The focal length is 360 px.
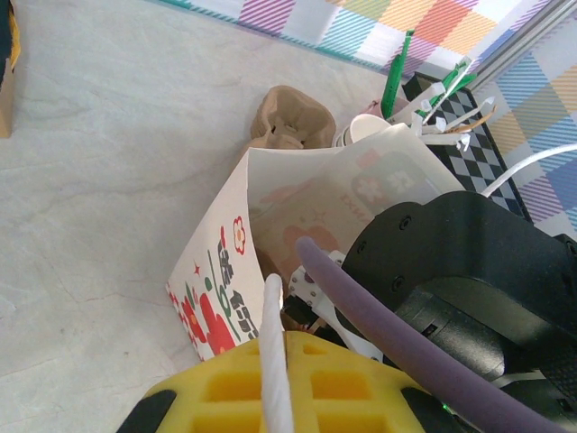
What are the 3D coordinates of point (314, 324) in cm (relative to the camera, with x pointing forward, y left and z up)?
(23.0, -2.0, -6.9)

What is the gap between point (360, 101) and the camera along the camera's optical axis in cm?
69.1

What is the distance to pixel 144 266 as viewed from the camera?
380 mm

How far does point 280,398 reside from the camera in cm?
6.0

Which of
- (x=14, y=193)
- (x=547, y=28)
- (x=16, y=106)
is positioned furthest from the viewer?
(x=547, y=28)

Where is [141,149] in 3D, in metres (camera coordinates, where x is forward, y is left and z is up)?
(0.440, 0.177, 0.085)

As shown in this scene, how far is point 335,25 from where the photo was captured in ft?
2.281

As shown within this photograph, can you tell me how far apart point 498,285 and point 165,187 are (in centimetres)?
39.4

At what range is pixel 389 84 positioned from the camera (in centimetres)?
50.8

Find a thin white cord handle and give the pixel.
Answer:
[272, 343]

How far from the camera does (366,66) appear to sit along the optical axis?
0.796 metres

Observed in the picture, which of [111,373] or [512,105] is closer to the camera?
[111,373]

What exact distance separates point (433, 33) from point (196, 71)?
0.529m

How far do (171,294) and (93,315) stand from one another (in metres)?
0.075

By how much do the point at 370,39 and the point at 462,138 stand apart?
0.409 m

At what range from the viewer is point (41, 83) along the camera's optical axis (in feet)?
1.377

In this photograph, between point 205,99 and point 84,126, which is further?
point 205,99

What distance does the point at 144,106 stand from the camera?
0.470 meters
